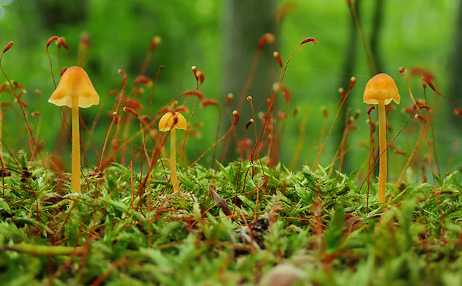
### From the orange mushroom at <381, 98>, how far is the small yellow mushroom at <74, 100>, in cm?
About 7.8 cm, straight-line.

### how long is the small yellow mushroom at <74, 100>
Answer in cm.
About 3.1 cm.

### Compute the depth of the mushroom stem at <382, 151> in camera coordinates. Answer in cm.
14.1 cm from the camera.

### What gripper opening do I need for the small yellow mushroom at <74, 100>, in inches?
The small yellow mushroom at <74, 100>: about 0.5 in.

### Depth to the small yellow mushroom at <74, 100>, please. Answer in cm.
The small yellow mushroom at <74, 100> sits about 13.4 cm away.

